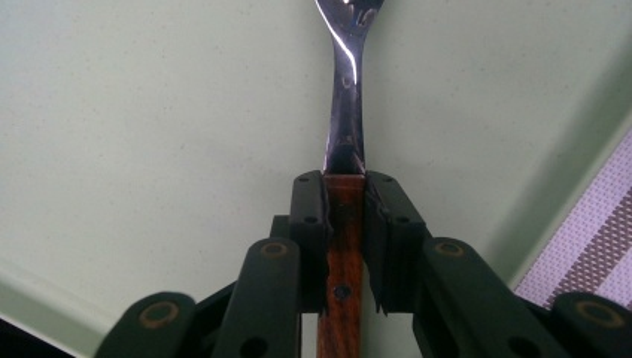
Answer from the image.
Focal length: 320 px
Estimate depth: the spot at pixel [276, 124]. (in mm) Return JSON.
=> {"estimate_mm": 119}
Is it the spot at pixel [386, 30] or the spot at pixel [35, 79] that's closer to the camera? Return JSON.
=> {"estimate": "spot at pixel [386, 30]"}
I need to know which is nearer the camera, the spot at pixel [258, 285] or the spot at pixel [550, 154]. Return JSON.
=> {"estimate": "spot at pixel [258, 285]"}
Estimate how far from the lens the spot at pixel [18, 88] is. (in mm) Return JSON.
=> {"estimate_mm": 134}
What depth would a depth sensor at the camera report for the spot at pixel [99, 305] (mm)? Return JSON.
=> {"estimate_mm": 150}
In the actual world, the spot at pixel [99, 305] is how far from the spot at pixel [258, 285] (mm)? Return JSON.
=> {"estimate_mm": 133}
